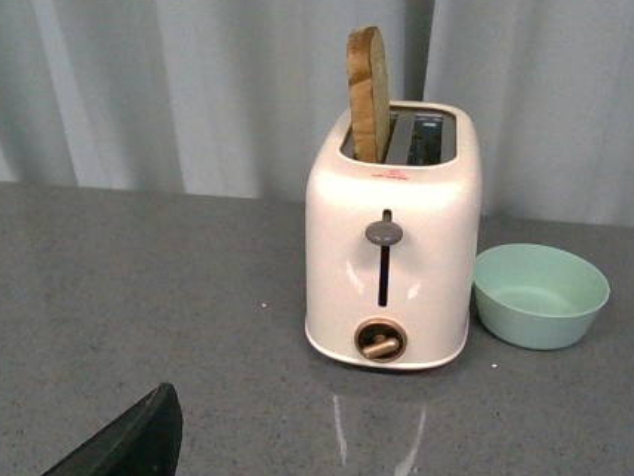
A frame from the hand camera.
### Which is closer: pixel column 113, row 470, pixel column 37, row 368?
Pixel column 113, row 470 is closer.

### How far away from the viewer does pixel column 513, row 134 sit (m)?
The depth is 0.680 m.

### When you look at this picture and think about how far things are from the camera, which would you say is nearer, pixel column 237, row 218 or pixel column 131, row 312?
That's pixel column 131, row 312.

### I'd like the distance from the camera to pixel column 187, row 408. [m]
0.441 m or so.

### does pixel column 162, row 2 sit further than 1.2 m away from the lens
No.

